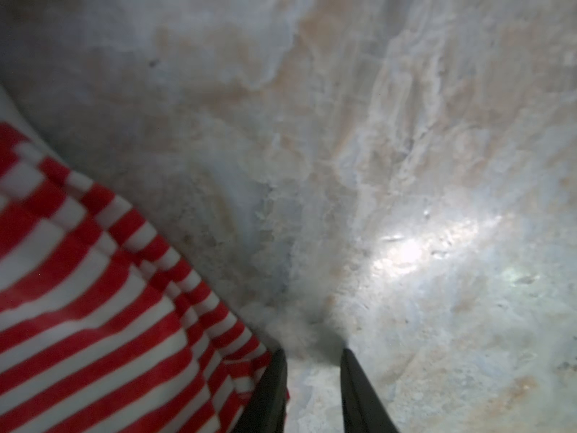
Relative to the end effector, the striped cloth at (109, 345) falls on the left.
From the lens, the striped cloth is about 6.5 centimeters away.
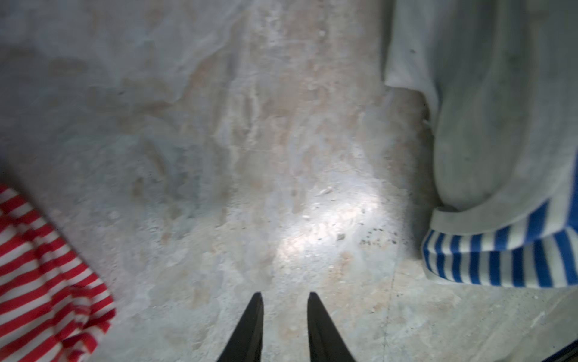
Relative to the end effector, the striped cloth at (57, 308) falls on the left.
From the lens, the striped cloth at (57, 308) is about 11.5 centimeters away.
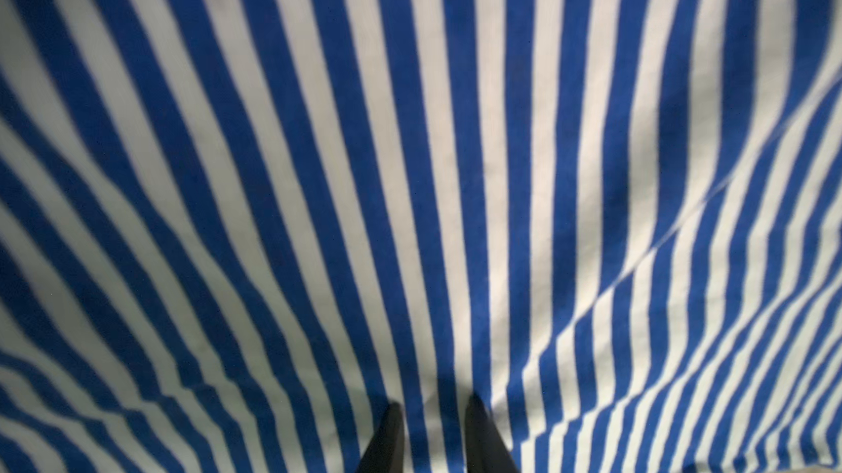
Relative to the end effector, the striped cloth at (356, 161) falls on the left.
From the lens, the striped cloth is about 6.7 centimeters away.
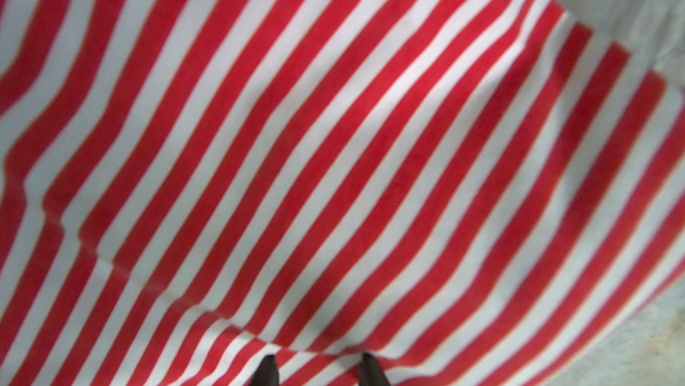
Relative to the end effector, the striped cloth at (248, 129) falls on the left.
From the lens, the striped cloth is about 8.4 centimeters away.
